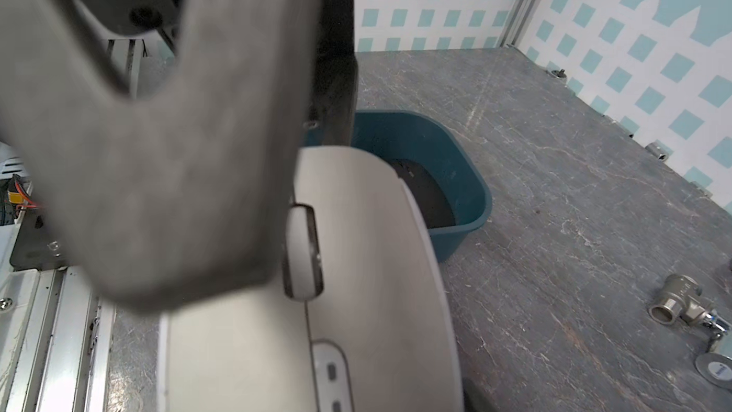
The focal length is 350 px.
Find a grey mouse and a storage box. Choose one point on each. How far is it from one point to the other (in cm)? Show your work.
Grey mouse: pixel (308, 369), depth ≈ 6.8 cm
Storage box: pixel (424, 147), depth ≈ 41.5 cm
Gap across the image ≈ 15.5 cm
Depth gap = 41.5 - 6.8 = 34.7 cm
Total distance = √(gap across the image² + depth gap²) = √(15.5² + 34.7²) = 38.0 cm
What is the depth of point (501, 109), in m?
0.57
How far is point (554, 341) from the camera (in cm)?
31.0
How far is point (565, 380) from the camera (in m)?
0.29
